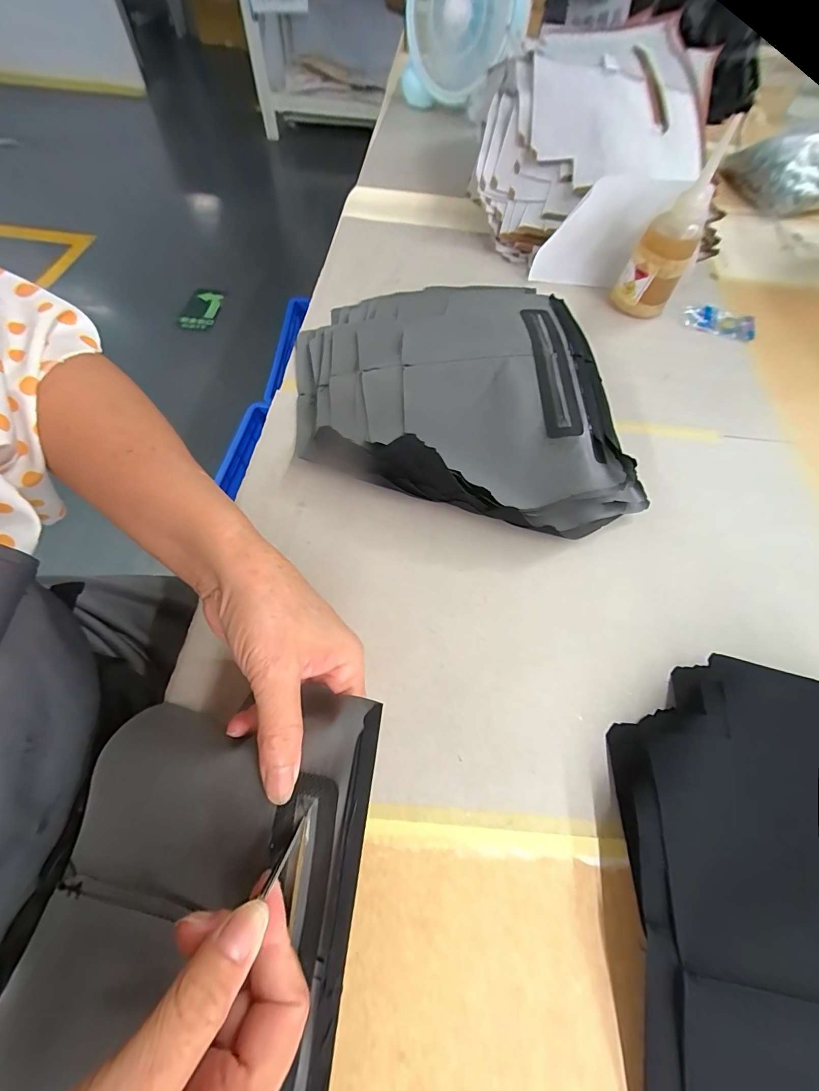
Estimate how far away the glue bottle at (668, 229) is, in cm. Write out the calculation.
Edge pixels: (742, 116), (618, 310)
Physical size ≈ 26.7 cm
Apparent size = sqrt((742 - 618)^2 + (310 - 116)^2) = 230 px
Focal length ≈ 400 px
Distance = focal length * physical size / apparent size = 400 * 26.7 / 230 = 46.4 cm
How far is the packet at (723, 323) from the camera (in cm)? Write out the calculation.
Edge pixels: (683, 313), (755, 331)
Physical size ≈ 9.5 cm
Apparent size = sqrt((755 - 683)^2 + (331 - 313)^2) = 74 px
Distance = focal length * physical size / apparent size = 400 * 9.5 / 74 = 51.4 cm
